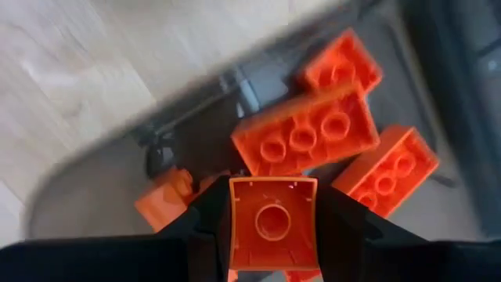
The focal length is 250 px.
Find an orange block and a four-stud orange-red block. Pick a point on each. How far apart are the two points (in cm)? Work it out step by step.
Orange block: pixel (390, 169), depth ≈ 14.9 cm
Four-stud orange-red block: pixel (315, 130), depth ≈ 12.4 cm
Gap across the image ≈ 5.5 cm
Depth gap = 14.9 - 12.4 = 2.5 cm
Straight-line distance = √(gap across the image² + depth gap²) = √(5.5² + 2.5²) = 6.0 cm
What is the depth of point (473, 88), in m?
0.15
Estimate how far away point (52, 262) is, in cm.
3.5
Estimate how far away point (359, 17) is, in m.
0.16
